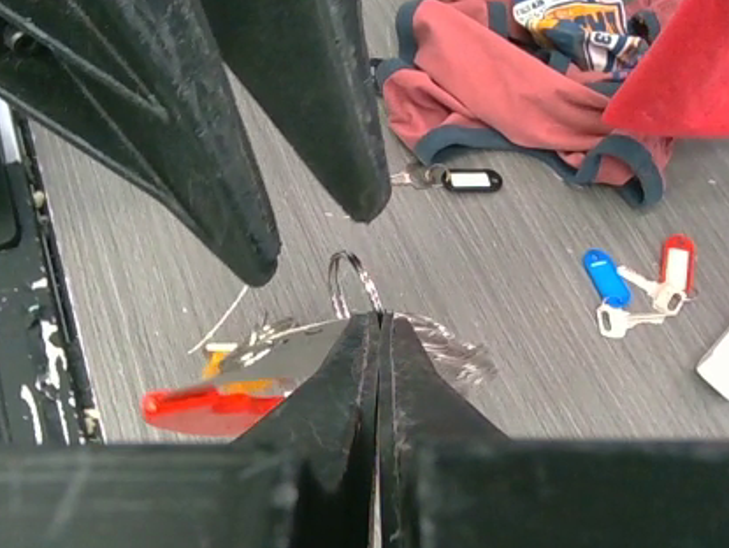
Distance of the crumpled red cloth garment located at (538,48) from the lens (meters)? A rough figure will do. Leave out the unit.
0.55
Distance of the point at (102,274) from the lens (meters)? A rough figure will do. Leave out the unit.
0.47
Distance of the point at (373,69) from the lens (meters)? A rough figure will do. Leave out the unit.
0.56
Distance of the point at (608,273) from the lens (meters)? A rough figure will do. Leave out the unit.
0.50
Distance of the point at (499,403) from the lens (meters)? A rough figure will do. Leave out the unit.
0.45
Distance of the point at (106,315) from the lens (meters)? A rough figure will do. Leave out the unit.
0.46
